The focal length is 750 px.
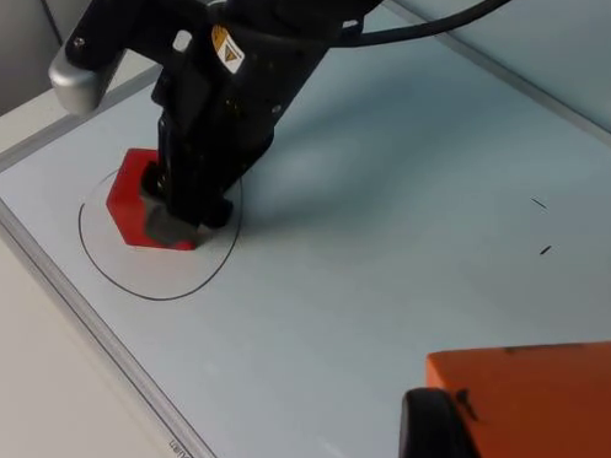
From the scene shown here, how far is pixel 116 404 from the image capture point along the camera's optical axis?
47.3 cm

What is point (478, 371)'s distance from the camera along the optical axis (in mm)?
125

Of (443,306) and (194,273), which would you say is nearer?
(443,306)

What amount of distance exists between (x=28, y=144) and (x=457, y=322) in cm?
36.6

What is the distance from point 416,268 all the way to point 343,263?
5.0 cm

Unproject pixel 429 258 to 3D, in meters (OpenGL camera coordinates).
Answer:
(0.085, -0.020, -0.512)

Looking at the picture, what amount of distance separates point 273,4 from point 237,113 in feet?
0.278

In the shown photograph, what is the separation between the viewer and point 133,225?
1.690 ft

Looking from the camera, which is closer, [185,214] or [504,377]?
[504,377]

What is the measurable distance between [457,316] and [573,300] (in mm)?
76

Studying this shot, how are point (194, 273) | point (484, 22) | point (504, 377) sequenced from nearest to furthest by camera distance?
point (504, 377)
point (194, 273)
point (484, 22)

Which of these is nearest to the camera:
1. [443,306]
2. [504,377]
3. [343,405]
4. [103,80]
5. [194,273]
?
[504,377]

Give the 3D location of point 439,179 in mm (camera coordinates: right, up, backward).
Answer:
(99, 36, -553)

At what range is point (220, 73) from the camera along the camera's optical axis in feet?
1.345

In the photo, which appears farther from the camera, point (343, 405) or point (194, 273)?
point (194, 273)

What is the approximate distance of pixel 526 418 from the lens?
0.355 ft

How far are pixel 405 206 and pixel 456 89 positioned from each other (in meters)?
0.131

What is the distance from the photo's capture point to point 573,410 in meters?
0.110

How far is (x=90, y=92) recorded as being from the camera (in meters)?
0.380

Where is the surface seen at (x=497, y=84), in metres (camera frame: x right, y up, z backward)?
(0.156, 0.118, -0.609)

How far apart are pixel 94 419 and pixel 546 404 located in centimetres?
40.4

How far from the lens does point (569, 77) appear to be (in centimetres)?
61.6

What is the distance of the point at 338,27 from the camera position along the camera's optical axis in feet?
1.190
